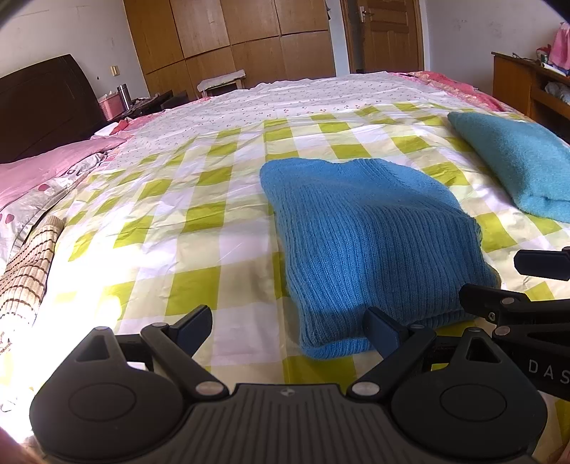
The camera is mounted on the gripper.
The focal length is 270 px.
Q: Out of the spot at (172, 151) and the spot at (237, 186), which is closer in?
A: the spot at (237, 186)
Q: the depth at the spot at (363, 127)?
A: 0.450 m
Q: From where this photo was taken, how far away is the spot at (319, 327)?
A: 0.151 m
Q: Estimate the distance from the camera to the spot at (464, 233).
A: 0.166 m
Q: Would the spot at (390, 125) be farther from the viewpoint than the spot at (236, 289)? (yes/no)
A: yes
Q: distance between the spot at (390, 125) and the spot at (464, 233)?
A: 0.352 m
Q: If you measured straight from the spot at (237, 186) to the spot at (319, 327) with a ruler, what would you get?
A: 0.268 m
